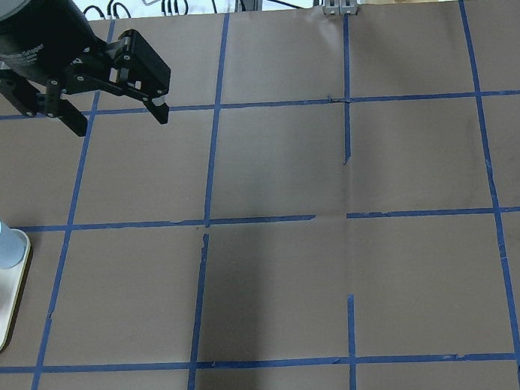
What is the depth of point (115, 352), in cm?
80.7
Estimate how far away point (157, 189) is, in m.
0.931
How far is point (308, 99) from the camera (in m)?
0.989
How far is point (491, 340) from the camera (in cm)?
78.8
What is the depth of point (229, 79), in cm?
101.7
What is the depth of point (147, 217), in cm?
90.4
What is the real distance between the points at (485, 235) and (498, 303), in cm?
11.5
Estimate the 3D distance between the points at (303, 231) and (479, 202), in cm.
29.8
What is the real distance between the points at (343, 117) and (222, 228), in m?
0.299
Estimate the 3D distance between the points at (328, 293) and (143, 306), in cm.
29.6
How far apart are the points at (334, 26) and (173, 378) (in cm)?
71.8
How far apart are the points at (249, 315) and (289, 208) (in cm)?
19.5
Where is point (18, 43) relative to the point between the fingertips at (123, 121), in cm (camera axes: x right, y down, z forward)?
-1.8, -2.9, -15.0
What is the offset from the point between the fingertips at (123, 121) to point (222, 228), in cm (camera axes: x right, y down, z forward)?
2.8, 11.5, 34.6
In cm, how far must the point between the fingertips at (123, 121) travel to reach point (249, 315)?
38.5
